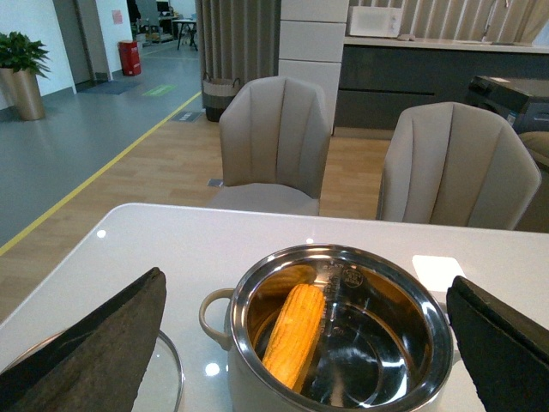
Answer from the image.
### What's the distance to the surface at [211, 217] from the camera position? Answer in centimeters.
79.6 cm

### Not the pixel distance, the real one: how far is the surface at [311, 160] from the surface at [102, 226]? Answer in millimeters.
913 mm

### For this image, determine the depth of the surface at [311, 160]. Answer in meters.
1.448 m

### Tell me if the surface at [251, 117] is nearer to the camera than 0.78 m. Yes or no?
No

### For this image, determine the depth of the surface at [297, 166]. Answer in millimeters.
1527 mm

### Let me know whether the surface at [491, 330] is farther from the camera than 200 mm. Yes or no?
No

